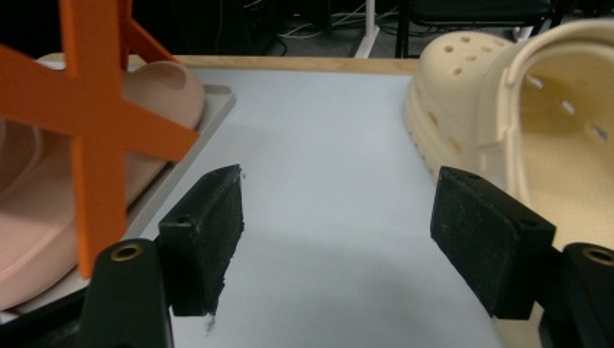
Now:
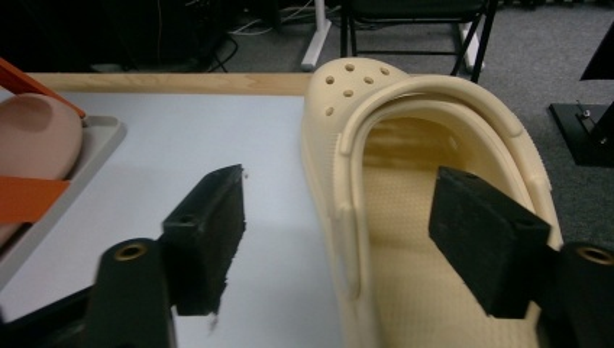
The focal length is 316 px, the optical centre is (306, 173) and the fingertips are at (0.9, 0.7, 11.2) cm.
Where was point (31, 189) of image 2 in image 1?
[178, 133]
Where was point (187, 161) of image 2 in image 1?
[297, 124]
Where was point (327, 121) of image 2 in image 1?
[457, 79]
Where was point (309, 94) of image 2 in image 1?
[424, 63]
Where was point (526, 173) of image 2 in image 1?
out of view
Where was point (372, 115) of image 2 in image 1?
[533, 55]
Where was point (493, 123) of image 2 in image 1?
out of view
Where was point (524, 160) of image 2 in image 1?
out of view
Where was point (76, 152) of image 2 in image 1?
[200, 112]
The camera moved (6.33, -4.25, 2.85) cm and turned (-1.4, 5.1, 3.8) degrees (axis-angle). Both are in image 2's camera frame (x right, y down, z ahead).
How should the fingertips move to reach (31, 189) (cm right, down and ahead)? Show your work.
In image 1: (178, 133)
Lens distortion: small
With the camera's turn undone = (178, 133) rotated by (1.4, -5.1, -3.8) degrees = (141, 133)
Shift in x = 141 - 31 = 110 px
Pixels from centre = 141 - 306 = -165 px
Depth = (focal length * move right - pixels from centre * move ahead) / shift = (316 * 6.33 - (-165) * 2.85) / 110 = (2000.28 - (-470.25)) / 110 = 2470.53 / 110 = 22.5 cm
Right of the camera: about -19.8 cm
Down from the camera: about 1.1 cm
Offset = (right, down, depth) - fingertips = (-19.8, 1.1, 22.5) - (0.9, 0.7, 11.2) = (-20.7, 0.4, 11.3) cm
Between the fingers? no
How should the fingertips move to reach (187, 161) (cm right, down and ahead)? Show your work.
In image 1: (297, 124)
Lens distortion: small
With the camera's turn undone = (297, 124) rotated by (1.4, -5.1, -3.8) degrees = (265, 117)
Shift in x = 265 - 187 = 78 px
Pixels from centre = 265 - 306 = -41 px
Depth = (focal length * move right - pixels from centre * move ahead) / shift = (316 * 6.33 - (-41) * 2.85) / 78 = (2000.28 - (-116.85)) / 78 = 2117.13 / 78 = 27.1 cm
Right of the camera = (x - centre x) * depth / focal length = (187 - 306) * 27.1 / 316 = -10.2 cm
Down from the camera = (y - centre y) * depth / focal length = (161 - 173) * 27.1 / 316 = -1.0 cm
Offset = (right, down, depth) - fingertips = (-10.2, -1.0, 27.1) - (0.9, 0.7, 11.2) = (-11.1, -1.7, 15.9) cm
Between the fingers? no
